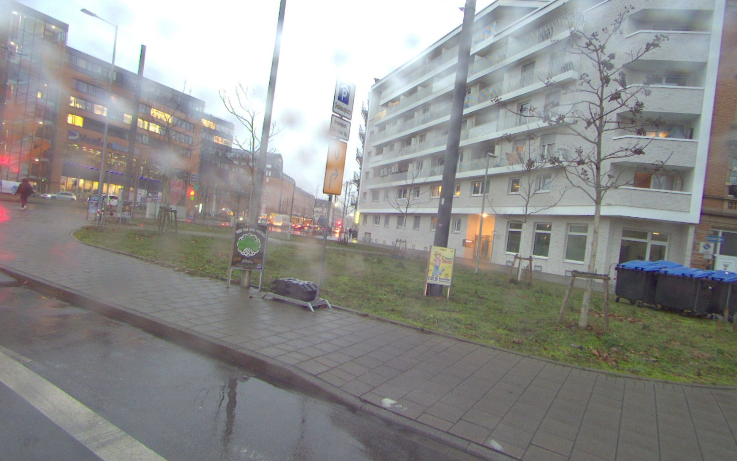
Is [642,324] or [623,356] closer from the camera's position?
[623,356]

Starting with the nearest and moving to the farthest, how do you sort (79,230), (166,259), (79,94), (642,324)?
(642,324), (166,259), (79,230), (79,94)

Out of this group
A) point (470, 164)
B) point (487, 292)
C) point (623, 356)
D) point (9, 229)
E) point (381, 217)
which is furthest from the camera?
point (381, 217)

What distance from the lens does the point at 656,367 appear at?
604 centimetres

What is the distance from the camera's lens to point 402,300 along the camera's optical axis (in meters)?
9.31

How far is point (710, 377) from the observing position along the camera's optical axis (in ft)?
18.8

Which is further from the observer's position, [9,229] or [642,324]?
[9,229]

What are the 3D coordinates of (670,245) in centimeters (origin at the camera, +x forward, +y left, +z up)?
(2388, -1751, -84)

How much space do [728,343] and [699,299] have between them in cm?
453

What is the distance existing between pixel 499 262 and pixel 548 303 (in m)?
21.6

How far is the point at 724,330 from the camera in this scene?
10.3 metres

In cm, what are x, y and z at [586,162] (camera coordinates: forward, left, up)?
(684, -359, 108)

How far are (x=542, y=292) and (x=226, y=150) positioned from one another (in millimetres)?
11068

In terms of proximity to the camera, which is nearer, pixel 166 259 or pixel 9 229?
pixel 166 259

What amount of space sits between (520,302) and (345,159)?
21.4ft

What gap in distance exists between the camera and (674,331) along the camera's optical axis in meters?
9.44

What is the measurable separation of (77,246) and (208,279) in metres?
5.06

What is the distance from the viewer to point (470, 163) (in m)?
35.4

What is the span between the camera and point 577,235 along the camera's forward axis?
2728 cm

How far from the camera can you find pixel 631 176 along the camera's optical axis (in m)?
24.2

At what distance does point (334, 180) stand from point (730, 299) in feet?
43.0

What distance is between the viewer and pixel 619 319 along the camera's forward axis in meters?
10.2

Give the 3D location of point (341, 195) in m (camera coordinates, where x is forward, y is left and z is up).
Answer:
(7.30, 0.48, 0.58)
